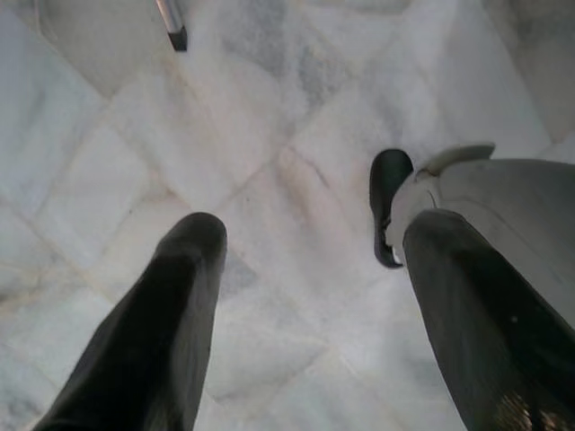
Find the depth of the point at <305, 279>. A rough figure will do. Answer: 63 cm.
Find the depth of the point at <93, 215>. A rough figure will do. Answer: 66 cm.
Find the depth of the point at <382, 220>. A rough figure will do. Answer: 56 cm.
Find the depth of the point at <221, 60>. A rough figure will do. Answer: 59 cm.
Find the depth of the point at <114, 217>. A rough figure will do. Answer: 65 cm.
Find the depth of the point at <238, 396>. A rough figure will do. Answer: 69 cm.
